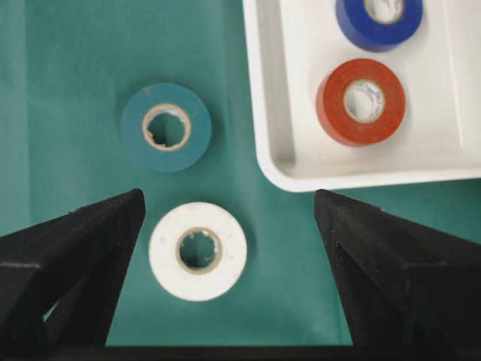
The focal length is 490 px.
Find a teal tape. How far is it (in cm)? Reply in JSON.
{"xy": [155, 99], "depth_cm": 38.0}
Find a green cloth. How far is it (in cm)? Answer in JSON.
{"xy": [76, 56], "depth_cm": 38.5}
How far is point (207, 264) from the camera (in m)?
0.39
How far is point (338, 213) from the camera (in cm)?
13.5
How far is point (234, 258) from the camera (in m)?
0.38
